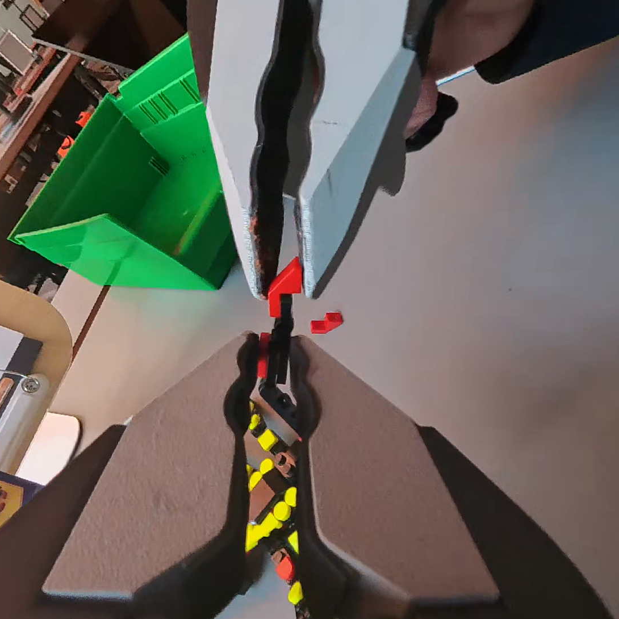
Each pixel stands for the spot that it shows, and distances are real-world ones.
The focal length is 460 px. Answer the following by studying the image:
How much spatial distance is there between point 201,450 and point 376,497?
0.03 m

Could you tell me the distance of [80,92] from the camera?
6.490 ft

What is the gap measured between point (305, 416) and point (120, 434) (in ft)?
0.14

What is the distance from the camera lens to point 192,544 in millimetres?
64

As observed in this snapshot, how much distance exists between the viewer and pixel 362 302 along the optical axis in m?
0.27

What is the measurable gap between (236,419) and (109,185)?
54.5 cm

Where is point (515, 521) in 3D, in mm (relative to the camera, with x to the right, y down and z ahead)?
(33, 35, 73)

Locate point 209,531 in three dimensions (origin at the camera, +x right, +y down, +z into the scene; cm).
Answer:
(-1.6, 3.6, 6.7)

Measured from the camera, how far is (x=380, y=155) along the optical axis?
0.13 metres

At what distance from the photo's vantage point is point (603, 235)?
0.21m

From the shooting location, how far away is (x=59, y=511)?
0.07 meters

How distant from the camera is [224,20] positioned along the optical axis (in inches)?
6.15

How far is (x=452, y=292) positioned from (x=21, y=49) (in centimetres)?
599.7

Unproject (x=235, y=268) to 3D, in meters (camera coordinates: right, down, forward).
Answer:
(-0.061, -0.028, 0.372)

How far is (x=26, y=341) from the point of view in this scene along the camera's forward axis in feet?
1.09

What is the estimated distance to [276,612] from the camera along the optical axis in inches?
7.15
